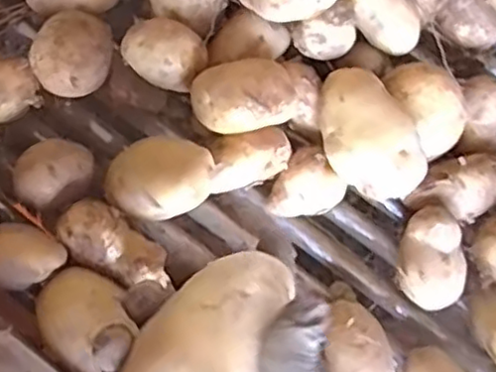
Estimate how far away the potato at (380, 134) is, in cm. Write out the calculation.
Edge pixels: (325, 79), (412, 192)
Actual size ≈ 10.0 cm
Apparent size = √((412 − 325)² + (192 − 79)²) = 143 px
Focal length ≈ 660 px
Depth = focal length × actual size ÷ apparent size = 660 × 10.0 ÷ 143 = 46.2 cm
